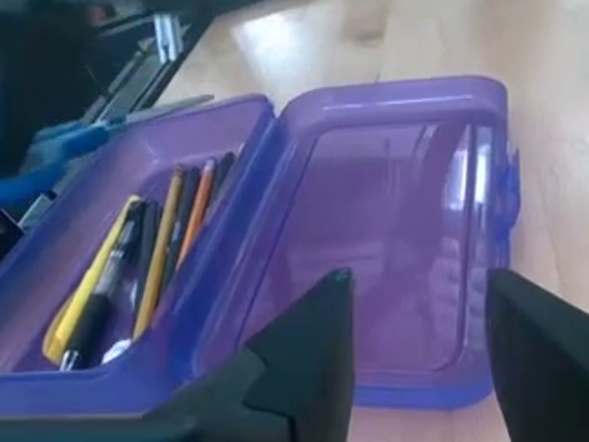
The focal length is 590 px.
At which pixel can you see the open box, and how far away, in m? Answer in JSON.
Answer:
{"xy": [393, 222], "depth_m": 0.296}

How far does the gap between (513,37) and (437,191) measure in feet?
0.534

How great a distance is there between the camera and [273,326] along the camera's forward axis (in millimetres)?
82

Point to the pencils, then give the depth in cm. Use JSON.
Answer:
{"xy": [104, 286], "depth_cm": 34.1}

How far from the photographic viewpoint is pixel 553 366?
0.247ft

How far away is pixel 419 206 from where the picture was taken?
0.299 m

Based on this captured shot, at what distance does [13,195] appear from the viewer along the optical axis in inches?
10.81

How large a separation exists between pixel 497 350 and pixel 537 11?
383mm

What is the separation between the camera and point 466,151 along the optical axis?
0.319 meters

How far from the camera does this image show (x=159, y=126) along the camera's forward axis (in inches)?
17.00

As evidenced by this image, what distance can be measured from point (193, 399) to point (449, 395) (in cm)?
15.7

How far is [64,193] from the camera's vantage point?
1.316ft

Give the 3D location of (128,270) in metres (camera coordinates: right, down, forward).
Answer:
(-0.094, 0.028, 0.359)

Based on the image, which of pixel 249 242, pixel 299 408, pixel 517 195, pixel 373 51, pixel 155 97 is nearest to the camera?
pixel 299 408

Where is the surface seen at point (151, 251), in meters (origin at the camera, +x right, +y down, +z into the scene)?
(-0.080, 0.017, 0.354)

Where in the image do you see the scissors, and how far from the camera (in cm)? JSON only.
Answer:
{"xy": [66, 150], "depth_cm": 28.3}

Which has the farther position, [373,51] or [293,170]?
[373,51]

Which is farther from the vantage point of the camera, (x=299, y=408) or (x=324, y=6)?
(x=324, y=6)

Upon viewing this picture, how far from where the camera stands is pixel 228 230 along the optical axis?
0.305m

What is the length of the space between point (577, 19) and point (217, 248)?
286 millimetres
